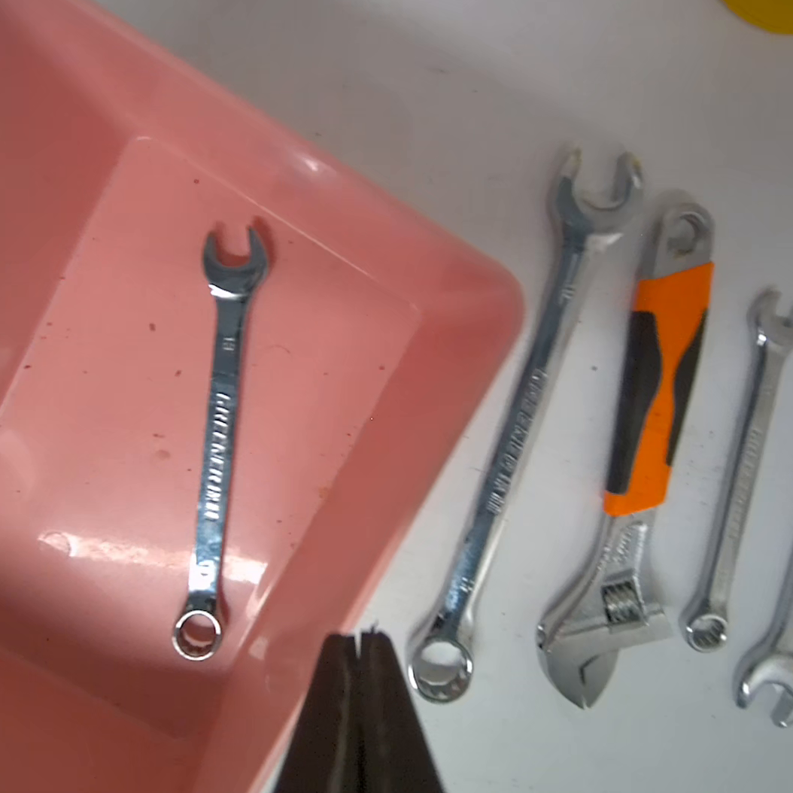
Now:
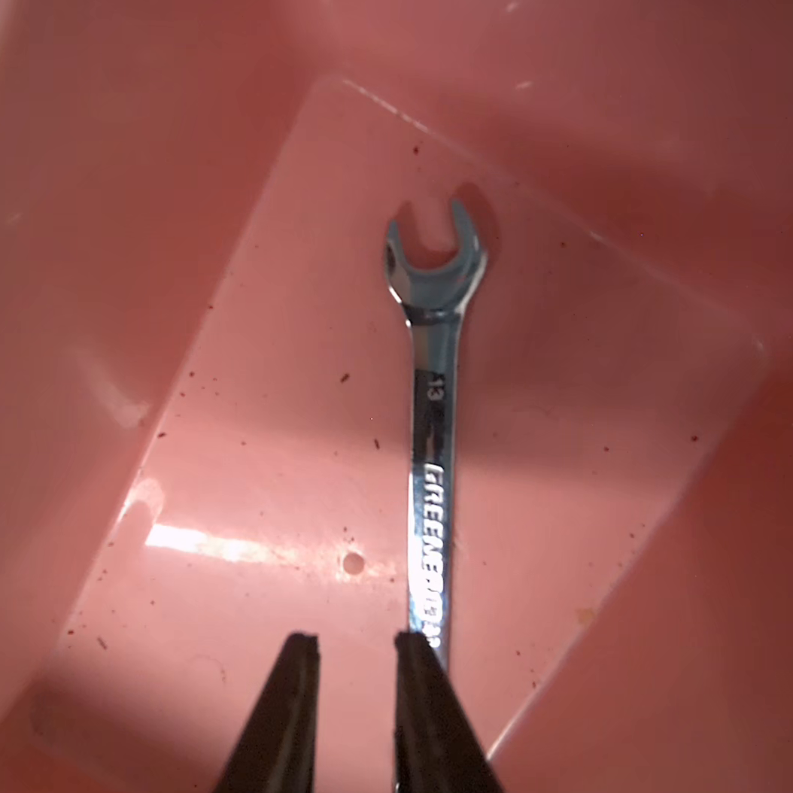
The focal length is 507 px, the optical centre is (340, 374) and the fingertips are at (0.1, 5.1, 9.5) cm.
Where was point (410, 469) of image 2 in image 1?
[208, 396]
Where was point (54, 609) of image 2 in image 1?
out of view
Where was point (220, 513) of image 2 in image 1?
[67, 423]
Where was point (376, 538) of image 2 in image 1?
[178, 440]
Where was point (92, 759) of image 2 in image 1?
out of view
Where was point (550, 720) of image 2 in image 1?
[302, 571]
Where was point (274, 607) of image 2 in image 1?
[107, 492]
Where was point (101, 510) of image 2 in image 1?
out of view
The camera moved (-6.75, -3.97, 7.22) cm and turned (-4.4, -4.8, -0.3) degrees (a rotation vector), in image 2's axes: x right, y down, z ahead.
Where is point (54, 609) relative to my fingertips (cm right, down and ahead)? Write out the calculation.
In image 1: out of view, so can't triangulate
Estimated depth ~ 14.5 cm
Right of the camera ~ -8.2 cm
Down from the camera ~ 6.3 cm
From the fingertips = (right, down, depth) - fingertips = (-8.2, 6.3, 14.5) - (0.1, 5.1, 9.5) = (-8.3, 1.2, 5.0) cm
Between the fingers? no
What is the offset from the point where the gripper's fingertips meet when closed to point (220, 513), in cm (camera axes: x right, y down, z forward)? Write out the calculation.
In image 1: (67, 423)
Lens distortion: small
With the camera's turn undone = (67, 423) rotated by (4.4, 4.8, 0.3) degrees = (120, 381)
Disparity in y = 381 - 513 = -132 px
Pixels from centre = 381 - 374 = 7 px
Depth = (focal length * move down - pixels from centre * move ahead) / disparity = (507 * (-3.97) - 7 * 7.22) / (-132) = (-2012.79 - 50.54) / (-132) = -2063.33 / (-132) = 15.6 cm
Right of the camera ~ -3.7 cm
Down from the camera ~ 4.0 cm
From the fingertips = (right, down, depth) - fingertips = (-3.7, 4.0, 15.6) - (0.1, 5.1, 9.5) = (-3.8, -1.1, 6.1) cm
Between the fingers? no
